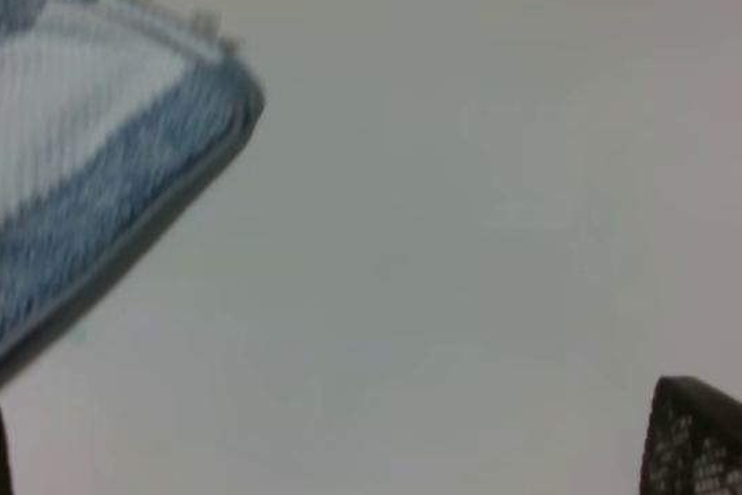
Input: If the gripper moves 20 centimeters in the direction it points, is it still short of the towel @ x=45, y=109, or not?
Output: Yes
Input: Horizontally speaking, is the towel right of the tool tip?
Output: No
